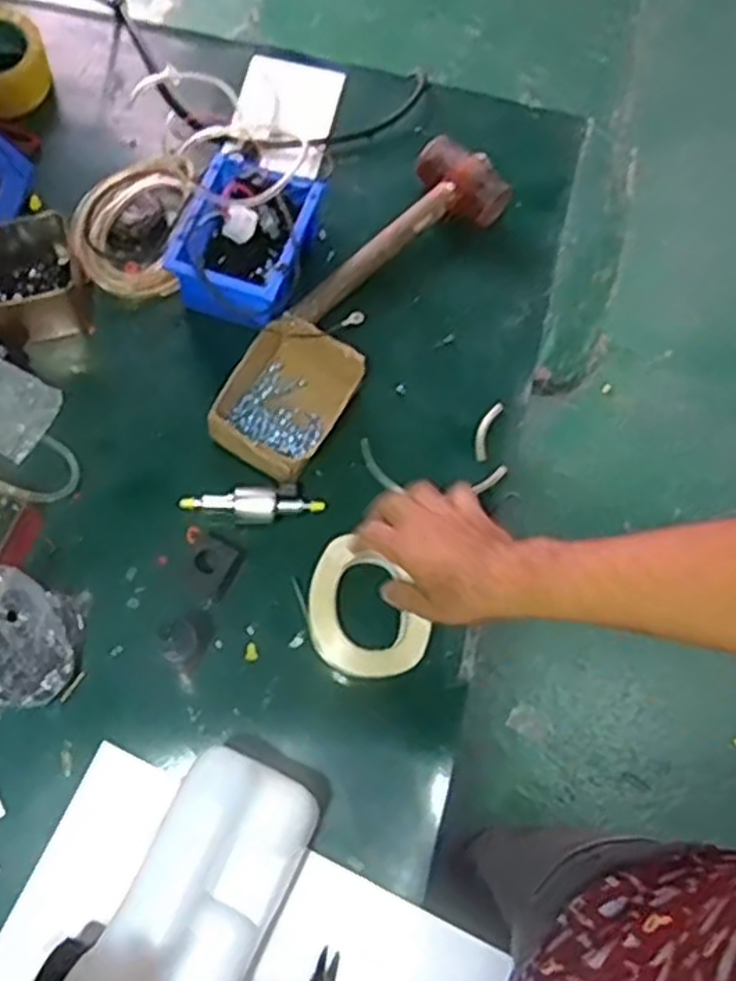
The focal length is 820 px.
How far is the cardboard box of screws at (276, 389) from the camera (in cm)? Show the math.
Opposite edges: (328, 333), (245, 463)
Actual size ~ 14.8 cm
Apparent size = sqrt((328 - 245)**2 + (463 - 333)**2) = 154 px
Depth = focal length * actual size / apparent size = 820 * 14.8 / 154 = 78.8 cm
